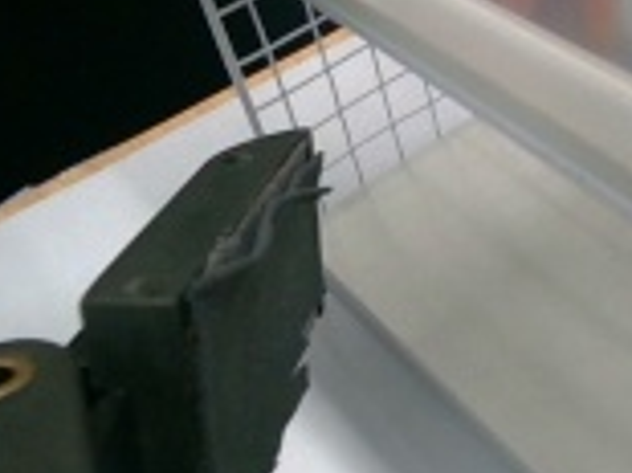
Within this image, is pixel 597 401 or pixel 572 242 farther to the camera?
pixel 572 242

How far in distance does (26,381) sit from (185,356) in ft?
0.04

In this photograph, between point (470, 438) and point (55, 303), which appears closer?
point (470, 438)

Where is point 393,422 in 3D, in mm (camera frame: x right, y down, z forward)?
(34, 77, 384)

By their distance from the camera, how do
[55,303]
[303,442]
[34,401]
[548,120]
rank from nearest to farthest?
[34,401], [548,120], [303,442], [55,303]

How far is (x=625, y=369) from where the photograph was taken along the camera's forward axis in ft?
1.14

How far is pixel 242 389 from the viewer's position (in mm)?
87

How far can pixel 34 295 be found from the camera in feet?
1.65

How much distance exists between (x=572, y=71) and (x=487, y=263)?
0.734 ft

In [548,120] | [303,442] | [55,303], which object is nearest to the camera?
[548,120]

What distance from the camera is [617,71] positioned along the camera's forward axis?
17.8 centimetres

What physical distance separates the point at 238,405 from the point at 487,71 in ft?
0.43

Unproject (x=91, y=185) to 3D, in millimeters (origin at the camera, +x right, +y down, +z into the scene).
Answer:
(-125, -31, 557)

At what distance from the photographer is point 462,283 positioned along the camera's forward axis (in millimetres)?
403

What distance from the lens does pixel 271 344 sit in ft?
0.30

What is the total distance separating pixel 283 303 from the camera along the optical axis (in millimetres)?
95

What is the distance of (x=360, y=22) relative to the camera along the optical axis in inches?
9.40

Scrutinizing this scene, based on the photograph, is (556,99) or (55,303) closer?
(556,99)

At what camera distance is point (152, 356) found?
7.8cm

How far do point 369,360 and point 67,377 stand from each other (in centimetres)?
33.8

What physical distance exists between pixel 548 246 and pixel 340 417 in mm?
118

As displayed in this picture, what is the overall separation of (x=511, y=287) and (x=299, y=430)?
108 millimetres

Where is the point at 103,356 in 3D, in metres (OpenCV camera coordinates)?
(-0.016, 0.010, 0.079)
